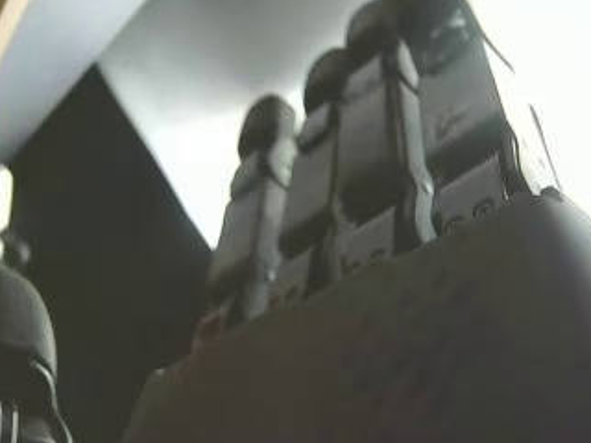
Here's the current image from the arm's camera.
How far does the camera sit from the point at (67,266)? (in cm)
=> I'd say 77.4 cm.
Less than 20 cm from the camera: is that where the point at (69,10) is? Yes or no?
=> No.
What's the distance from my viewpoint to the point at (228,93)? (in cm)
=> Estimated at 50.4 cm.
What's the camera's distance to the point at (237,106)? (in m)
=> Around 0.506 m.
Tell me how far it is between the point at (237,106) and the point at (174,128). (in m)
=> Somewhere around 0.073 m.
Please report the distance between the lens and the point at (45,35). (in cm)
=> I'd estimate 33.6 cm.
